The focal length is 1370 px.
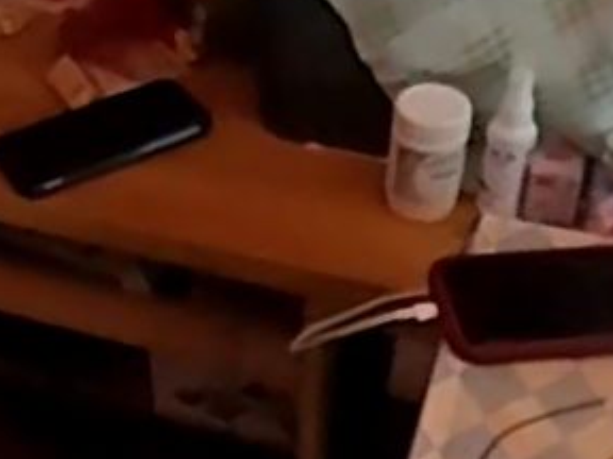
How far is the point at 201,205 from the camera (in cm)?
104.8

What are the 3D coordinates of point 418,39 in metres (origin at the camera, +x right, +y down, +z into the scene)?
(0.079, -0.135, 1.000)

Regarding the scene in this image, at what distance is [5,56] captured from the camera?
4.013ft

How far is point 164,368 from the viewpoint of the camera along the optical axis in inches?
56.32

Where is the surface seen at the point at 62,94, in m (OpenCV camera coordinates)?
(-0.203, -0.113, 1.144)

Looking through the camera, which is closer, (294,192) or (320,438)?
(294,192)

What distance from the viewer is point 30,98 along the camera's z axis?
3.759 feet

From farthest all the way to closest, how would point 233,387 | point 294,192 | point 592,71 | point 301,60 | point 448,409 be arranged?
point 233,387
point 301,60
point 294,192
point 592,71
point 448,409

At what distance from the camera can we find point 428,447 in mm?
695

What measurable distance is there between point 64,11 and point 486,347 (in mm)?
653

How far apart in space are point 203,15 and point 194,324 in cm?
26.1

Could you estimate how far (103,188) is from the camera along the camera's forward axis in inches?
41.56

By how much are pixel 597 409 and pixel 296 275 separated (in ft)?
1.099

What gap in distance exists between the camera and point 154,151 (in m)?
1.087

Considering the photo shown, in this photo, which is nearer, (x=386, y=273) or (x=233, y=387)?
(x=386, y=273)

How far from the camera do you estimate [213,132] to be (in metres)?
1.105

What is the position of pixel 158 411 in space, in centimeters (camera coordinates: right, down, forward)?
(-16.0, 19.7, 147.4)

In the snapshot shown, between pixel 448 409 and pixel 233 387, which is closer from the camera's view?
pixel 448 409

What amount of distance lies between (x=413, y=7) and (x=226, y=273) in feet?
0.770

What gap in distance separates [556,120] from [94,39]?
43.2cm

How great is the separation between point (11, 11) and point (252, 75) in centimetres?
24.9

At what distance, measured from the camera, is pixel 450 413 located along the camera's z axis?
713mm

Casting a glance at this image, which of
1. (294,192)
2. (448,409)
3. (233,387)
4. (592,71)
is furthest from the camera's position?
(233,387)
